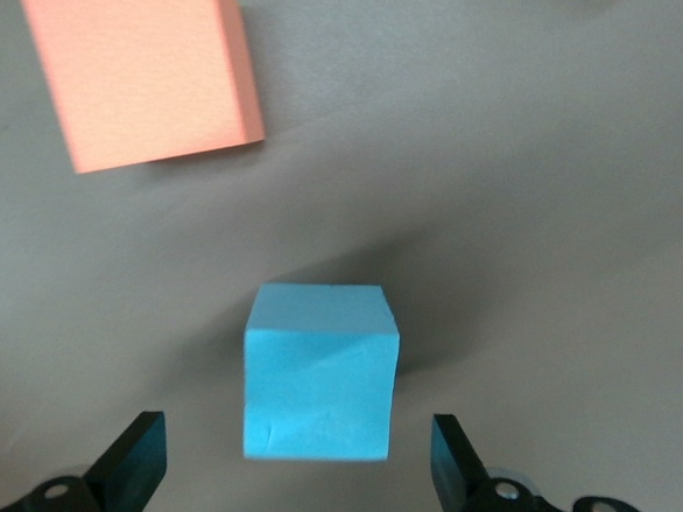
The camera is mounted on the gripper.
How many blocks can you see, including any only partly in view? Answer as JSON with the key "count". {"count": 2}
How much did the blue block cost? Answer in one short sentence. I can't tell the blue block's price from a photo.
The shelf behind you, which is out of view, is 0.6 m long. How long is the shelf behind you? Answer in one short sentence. The shelf behind me is 0.6 m long.
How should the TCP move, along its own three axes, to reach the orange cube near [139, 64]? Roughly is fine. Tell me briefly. Approximately 5 centimeters left, 12 centimeters up and 1 centimeter back.
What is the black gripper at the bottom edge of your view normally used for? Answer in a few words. Grasping and holding objects
